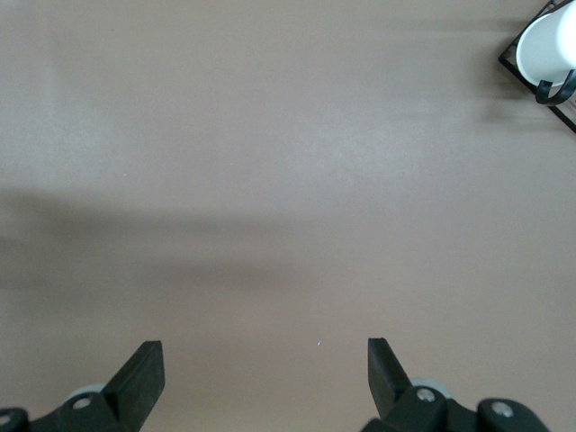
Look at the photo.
Estimate how far the spot at (60, 248) lies from the spot at (345, 349) in the physical scene.
[a] 21.1 in [b] 6.3 in [c] 11.5 in
Answer:
a
Measure the spot at (384, 269) to the spot at (306, 269), straight line.
[a] 2.6 in [b] 5.3 in
Answer:
b
Depth reading at the spot at (306, 269)?
[a] 23.6 in [b] 15.6 in
Answer:
a
Which of the spot at (22, 347) and the spot at (493, 94) is at the front, depth-wise?
[a] the spot at (22, 347) [b] the spot at (493, 94)
Answer:
b
The spot at (384, 269) — depth?
[a] 50.3 in [b] 23.4 in [c] 233.6 in [d] 108.4 in
Answer:
b
Checking: how far is the spot at (345, 349) from my camera right now?
[a] 24.2 in [b] 53.1 in [c] 116.8 in [d] 256.8 in
Answer:
a
